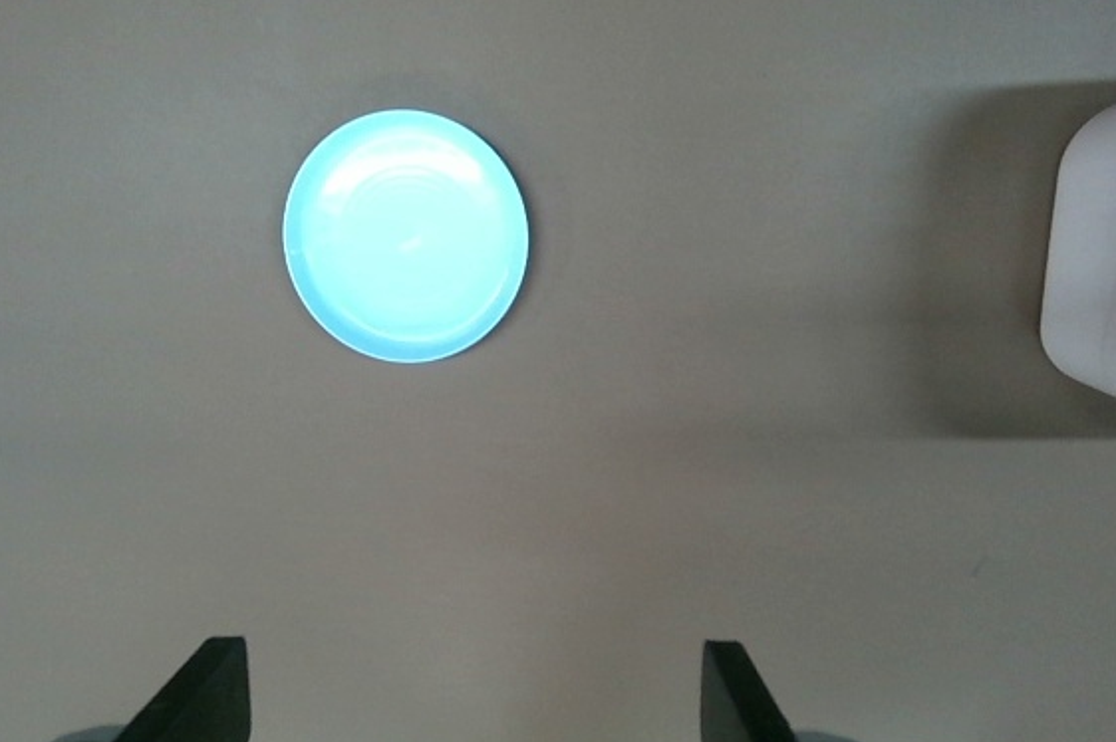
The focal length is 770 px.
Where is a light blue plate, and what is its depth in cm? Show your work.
Location: (404, 221)
Opposite edges: (406, 110), (406, 362)
Span in pixels = 362 - 110 = 252 px
Physical span ~ 18.6 cm
Distance from the camera = focal length * physical span / span in pixels = 770 * 18.6 / 252 = 56.8 cm
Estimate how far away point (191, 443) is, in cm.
64.2
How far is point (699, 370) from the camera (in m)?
0.596
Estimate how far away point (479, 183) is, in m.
0.569
